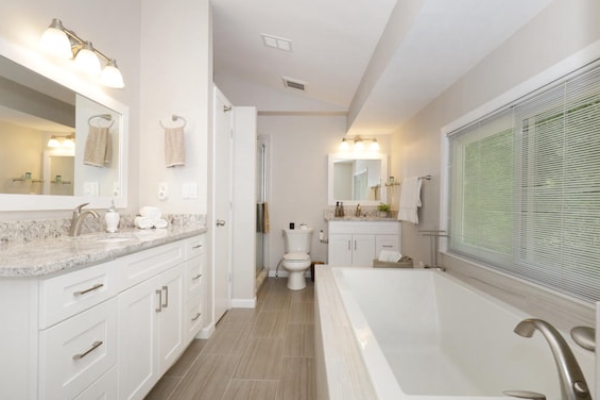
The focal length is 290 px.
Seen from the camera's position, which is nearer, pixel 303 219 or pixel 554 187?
pixel 554 187

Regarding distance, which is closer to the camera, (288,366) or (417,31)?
(417,31)

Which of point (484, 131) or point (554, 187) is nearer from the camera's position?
point (554, 187)

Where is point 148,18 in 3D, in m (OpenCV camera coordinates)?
(-1.22, -1.45, 2.33)

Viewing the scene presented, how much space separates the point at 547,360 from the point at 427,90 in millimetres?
2083

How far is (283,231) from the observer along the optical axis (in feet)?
13.7

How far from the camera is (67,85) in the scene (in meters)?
1.67

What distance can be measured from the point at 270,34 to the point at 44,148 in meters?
2.01

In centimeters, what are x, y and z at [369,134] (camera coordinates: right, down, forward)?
(100, -94, 419)

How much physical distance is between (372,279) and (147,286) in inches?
59.1

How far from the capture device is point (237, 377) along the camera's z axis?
5.98 feet

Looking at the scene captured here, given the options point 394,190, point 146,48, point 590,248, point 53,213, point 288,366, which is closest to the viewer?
point 590,248

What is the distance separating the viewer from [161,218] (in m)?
2.21

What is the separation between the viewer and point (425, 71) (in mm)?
2141

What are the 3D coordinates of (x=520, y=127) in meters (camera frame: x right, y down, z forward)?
(1.26, -0.42, 1.65)

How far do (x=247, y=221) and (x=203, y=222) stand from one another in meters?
0.80

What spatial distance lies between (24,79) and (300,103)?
3.09 m

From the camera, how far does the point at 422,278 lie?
2145mm

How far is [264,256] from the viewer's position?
4.23 metres

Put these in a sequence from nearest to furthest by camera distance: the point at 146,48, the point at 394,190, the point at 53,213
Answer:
the point at 53,213
the point at 146,48
the point at 394,190

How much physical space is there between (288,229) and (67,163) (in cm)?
280

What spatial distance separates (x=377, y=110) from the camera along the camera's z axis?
3.08 m

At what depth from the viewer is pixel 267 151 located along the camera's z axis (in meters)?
4.25
